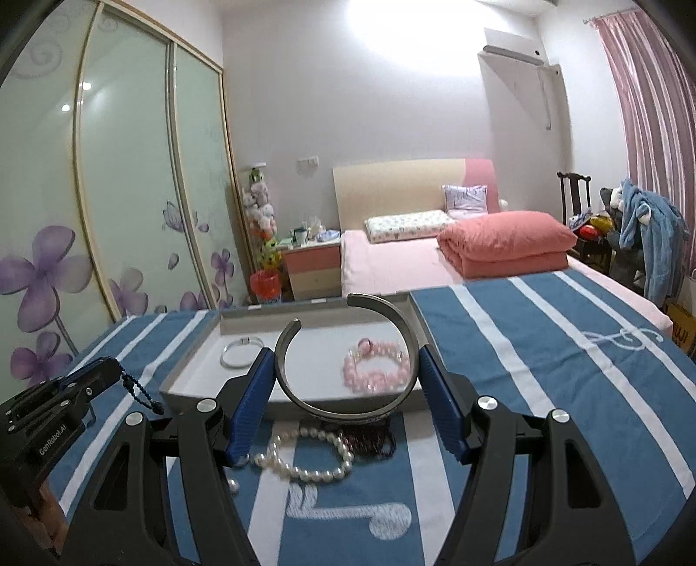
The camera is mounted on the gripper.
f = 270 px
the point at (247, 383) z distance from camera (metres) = 0.1
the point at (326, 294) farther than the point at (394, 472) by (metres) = 2.0
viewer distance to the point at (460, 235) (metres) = 1.2
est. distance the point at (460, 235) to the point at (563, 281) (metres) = 0.8
